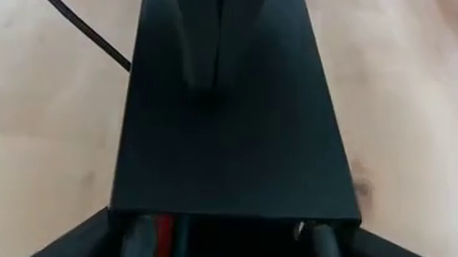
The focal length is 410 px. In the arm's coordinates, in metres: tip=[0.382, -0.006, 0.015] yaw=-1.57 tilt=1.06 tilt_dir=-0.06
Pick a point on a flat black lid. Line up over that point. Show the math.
Flat black lid: at (229, 128)
Spot straight below the gripper: (220, 229)
Gap right in the image ≈ -0.002 m
Gap up in the image ≈ 0.013 m
Image right, in the arm's axes = (cos(yaw), sin(yaw)) = (cos(-1.57), sin(-1.57)) = (0.001, -1.000)
Image up, in the arm's axes = (-sin(yaw), cos(yaw)) = (1.000, 0.001)
Move = gap right · image right + gap up · image up = -0.002 · (0.001, -1.000) + 0.013 · (1.000, 0.001) = (0.013, 0.002) m
Target = tip + move = (0.382, -0.006) + (0.013, 0.002) = (0.395, -0.004) m
Distance to move = √(0.013² + 0.002²) = 0.013 m
Lined up already (within 0.02 m)? 0.013 < 0.02, so yes
